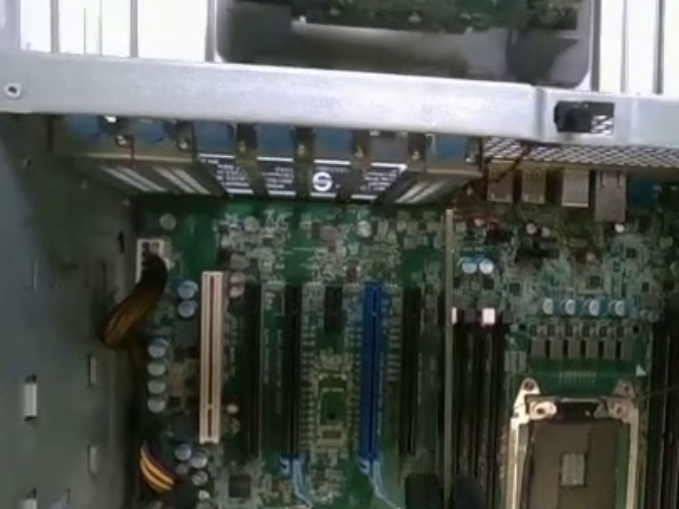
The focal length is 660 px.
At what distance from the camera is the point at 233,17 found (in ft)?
1.15

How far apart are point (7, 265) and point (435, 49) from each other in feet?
0.84

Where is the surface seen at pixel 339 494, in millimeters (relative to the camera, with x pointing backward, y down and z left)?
(-343, 128, 0)

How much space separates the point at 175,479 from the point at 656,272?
278 mm

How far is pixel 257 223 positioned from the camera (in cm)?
34.7

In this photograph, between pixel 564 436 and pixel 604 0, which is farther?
pixel 604 0

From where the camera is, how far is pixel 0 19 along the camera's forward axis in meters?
0.23

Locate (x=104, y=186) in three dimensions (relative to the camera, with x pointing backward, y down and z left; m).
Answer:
(-0.298, -0.029, 0.102)

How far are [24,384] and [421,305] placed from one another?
0.653 feet

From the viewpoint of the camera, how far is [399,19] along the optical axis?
0.35m

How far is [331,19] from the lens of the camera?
35.0 cm

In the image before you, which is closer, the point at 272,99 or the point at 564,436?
the point at 272,99

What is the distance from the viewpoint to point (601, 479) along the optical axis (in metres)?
0.35

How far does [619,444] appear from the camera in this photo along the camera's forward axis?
35.5 cm

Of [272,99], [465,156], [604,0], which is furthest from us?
[604,0]

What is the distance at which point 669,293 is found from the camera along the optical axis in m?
0.36

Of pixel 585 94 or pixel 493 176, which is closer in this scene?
pixel 585 94

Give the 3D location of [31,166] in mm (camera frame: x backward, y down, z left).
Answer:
(-219, -28, 98)

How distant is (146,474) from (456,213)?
0.20 meters

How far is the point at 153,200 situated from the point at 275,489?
0.535 ft

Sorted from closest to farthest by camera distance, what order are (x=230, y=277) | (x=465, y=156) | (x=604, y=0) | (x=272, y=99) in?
(x=272, y=99) → (x=465, y=156) → (x=230, y=277) → (x=604, y=0)

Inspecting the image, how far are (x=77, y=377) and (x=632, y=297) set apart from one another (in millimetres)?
286

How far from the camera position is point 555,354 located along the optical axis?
1.158 feet
